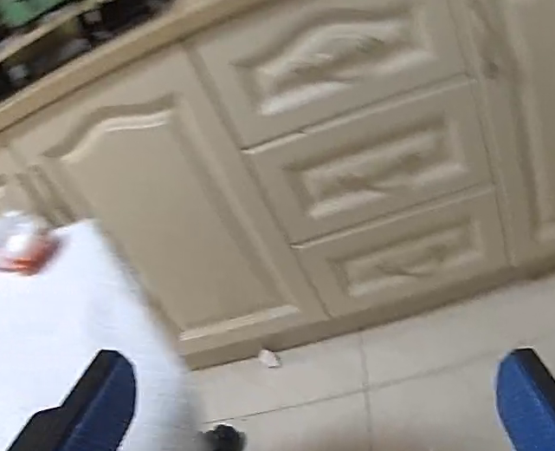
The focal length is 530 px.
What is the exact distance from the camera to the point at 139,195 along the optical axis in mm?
937

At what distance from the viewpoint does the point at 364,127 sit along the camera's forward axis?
0.842 meters

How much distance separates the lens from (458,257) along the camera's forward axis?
1006 mm

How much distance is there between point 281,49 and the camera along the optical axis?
766 mm

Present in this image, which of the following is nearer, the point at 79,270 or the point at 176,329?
the point at 79,270

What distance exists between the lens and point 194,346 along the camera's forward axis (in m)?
1.190

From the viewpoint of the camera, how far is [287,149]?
87.1 cm

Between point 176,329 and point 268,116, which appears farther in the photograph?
point 176,329

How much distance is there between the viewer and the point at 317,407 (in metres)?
1.055

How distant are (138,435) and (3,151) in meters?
0.799

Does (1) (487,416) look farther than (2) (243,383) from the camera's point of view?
No

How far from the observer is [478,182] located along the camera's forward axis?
0.899m

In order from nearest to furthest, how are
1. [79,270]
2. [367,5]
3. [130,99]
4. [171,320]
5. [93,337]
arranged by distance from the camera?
[93,337]
[79,270]
[367,5]
[130,99]
[171,320]

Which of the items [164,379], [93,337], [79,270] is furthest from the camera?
[79,270]

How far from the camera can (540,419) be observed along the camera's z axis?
0.089m

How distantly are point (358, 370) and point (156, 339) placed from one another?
83.6 centimetres

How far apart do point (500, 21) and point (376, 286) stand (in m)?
0.569

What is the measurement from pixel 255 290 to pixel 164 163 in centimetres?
33.1

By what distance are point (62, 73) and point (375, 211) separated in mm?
590

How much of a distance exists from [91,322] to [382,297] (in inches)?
31.59

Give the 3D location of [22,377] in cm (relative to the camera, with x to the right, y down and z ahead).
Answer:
(-18.6, 11.0, 34.6)

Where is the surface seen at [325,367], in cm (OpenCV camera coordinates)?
(10.1, 30.7, 112.7)

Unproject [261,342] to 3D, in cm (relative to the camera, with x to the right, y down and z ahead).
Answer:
(-3.6, 25.9, 117.2)
